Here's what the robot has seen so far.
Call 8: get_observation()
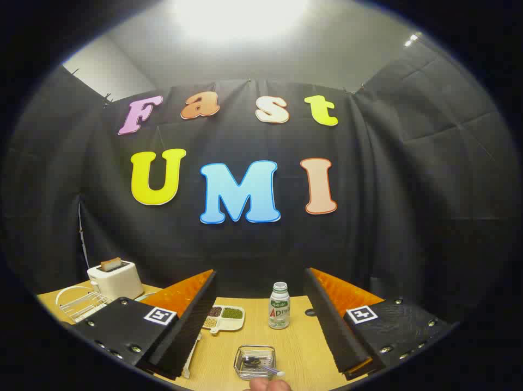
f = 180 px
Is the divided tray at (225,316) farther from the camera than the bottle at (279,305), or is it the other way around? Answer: The divided tray
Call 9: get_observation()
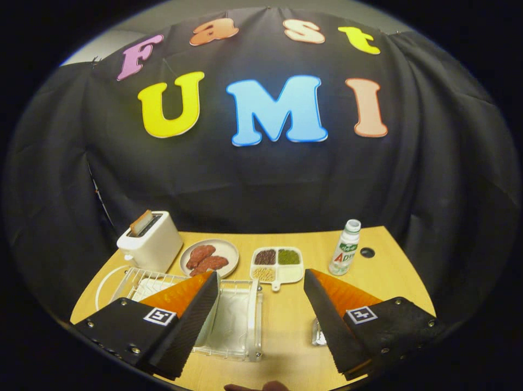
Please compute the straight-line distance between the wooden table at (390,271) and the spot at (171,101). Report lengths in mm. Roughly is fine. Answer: ~996 mm
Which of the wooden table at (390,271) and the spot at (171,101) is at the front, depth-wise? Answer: The wooden table at (390,271)
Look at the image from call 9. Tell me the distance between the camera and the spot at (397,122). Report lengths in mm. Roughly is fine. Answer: ~507 mm
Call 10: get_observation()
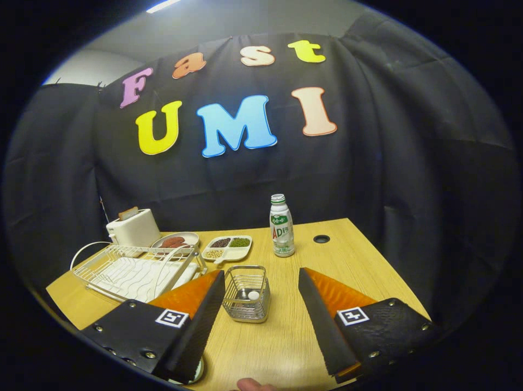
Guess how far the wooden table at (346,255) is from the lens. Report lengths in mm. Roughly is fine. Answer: ~405 mm
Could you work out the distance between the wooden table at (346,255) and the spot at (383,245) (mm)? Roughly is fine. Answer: ~445 mm
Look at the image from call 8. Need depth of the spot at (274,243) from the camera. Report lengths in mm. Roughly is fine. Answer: ~714 mm
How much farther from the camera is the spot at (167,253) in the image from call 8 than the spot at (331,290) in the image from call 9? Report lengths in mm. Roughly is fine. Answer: 578 mm
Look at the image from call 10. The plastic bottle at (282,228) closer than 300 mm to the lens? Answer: No
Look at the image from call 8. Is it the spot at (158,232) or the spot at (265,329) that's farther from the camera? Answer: The spot at (158,232)
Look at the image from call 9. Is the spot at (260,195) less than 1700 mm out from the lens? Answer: Yes
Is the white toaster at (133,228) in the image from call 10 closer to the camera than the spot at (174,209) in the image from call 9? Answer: Yes
